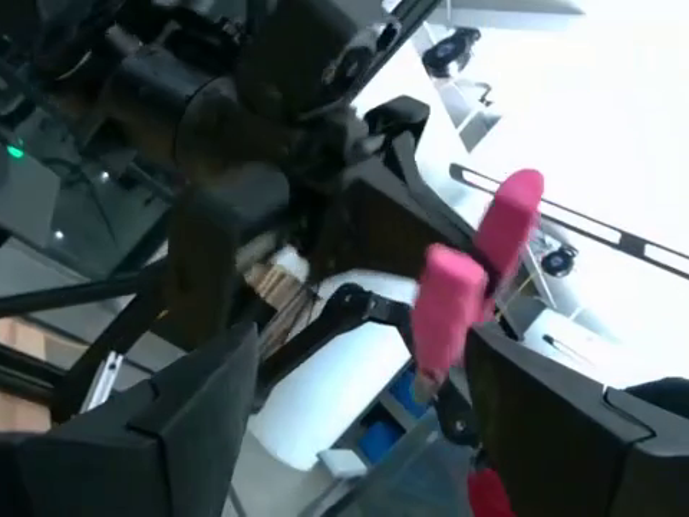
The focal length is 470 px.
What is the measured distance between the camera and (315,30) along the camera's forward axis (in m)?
0.185

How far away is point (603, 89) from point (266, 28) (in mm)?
2748

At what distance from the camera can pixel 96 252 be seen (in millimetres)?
3357

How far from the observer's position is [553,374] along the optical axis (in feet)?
0.266

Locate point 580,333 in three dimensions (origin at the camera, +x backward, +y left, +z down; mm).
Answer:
(-3973, -1959, 629)

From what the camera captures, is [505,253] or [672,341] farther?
[672,341]

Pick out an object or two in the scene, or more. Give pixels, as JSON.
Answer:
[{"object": "pink handles", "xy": [481, 276]}]

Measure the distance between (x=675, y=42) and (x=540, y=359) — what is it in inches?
98.50

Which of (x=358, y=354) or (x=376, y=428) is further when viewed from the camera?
(x=376, y=428)

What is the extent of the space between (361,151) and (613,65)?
8.562ft

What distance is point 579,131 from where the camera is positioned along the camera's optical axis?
271.7 cm

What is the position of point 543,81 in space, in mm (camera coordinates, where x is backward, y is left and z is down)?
(-2752, -1143, -1023)

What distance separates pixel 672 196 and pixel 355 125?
2738 mm

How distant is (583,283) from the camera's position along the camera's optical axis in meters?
3.834

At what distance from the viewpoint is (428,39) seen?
2987mm

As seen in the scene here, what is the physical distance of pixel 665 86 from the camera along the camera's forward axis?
218.0 cm

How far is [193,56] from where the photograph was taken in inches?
9.66

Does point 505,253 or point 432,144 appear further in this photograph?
point 432,144
